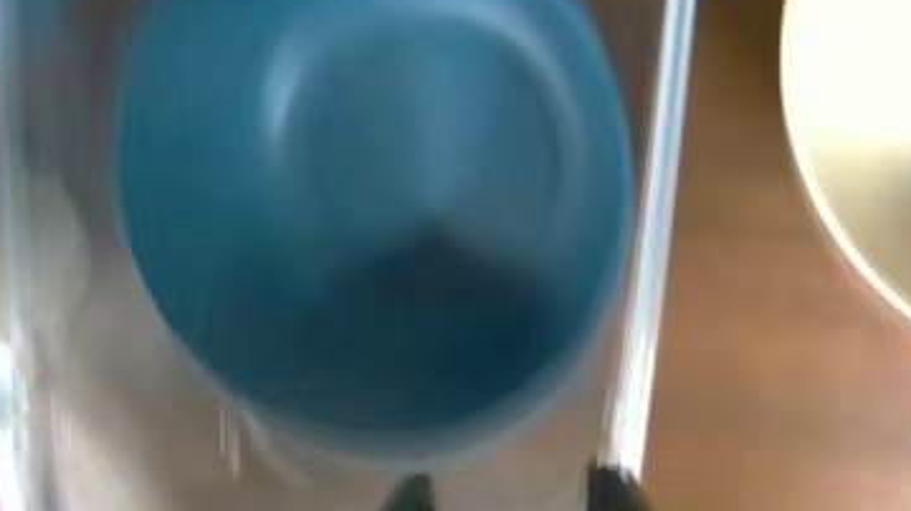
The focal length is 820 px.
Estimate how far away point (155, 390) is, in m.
0.36
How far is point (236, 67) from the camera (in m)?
0.29
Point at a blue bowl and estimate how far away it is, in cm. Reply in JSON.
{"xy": [375, 142], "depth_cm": 30.5}
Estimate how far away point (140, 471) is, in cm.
36.7
